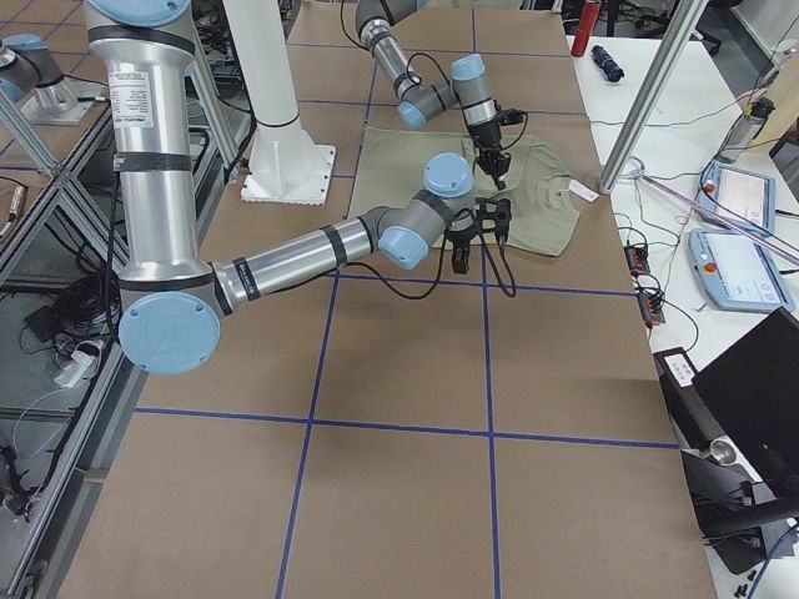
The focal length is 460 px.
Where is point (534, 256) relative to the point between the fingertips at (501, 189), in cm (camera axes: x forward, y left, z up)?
6.3, -10.9, -17.6
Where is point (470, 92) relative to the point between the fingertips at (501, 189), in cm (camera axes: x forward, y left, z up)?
-12.3, 10.3, 20.4
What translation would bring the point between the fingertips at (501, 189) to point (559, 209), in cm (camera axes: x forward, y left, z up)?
15.7, -21.2, -2.5
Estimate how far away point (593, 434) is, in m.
1.005
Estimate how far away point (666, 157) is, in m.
1.705
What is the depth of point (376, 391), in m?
1.062
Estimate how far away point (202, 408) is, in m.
1.035
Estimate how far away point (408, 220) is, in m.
0.738
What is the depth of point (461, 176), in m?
0.719
